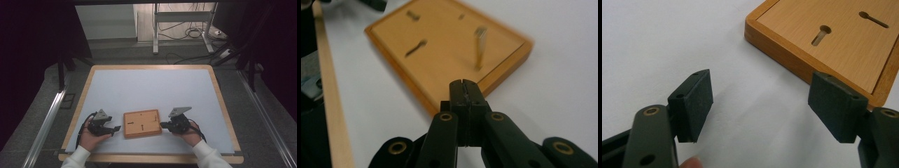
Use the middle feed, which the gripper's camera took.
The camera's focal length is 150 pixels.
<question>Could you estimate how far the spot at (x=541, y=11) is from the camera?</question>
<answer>0.193 meters</answer>
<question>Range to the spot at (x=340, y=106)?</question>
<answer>0.169 meters</answer>
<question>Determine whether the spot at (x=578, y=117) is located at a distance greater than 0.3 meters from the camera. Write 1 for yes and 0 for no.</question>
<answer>0</answer>
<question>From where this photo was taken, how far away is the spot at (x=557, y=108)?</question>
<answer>0.134 meters</answer>
